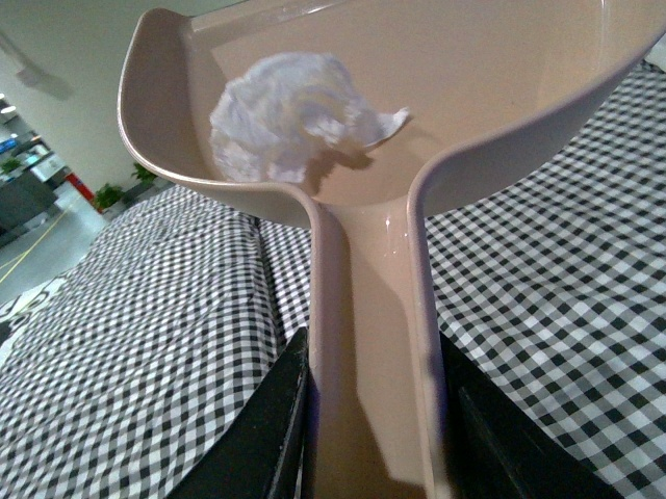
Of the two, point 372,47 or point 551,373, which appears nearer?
point 372,47

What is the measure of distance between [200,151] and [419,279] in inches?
5.93

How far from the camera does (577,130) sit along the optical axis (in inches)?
4.48

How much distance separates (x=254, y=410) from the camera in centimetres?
7.2

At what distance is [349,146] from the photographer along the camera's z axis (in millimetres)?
184

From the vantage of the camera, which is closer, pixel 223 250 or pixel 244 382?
pixel 244 382

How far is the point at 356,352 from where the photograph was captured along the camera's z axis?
0.096m

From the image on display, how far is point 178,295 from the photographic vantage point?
0.682m

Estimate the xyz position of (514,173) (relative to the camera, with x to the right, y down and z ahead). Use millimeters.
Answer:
(53, -24, 121)

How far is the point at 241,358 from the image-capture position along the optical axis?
1.610 feet

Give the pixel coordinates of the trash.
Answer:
(297, 115)

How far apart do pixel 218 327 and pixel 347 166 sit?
42.4 cm

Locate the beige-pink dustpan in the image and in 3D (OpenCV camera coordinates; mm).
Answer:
(489,94), at (68, -70, 179)

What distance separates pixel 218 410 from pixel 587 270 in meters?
0.410

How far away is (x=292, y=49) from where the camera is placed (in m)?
0.225

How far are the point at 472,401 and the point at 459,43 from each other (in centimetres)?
17.6

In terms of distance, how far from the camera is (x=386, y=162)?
177 mm

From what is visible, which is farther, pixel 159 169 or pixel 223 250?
pixel 223 250

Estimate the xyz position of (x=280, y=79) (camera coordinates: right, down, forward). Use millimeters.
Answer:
(-24, -81, 190)
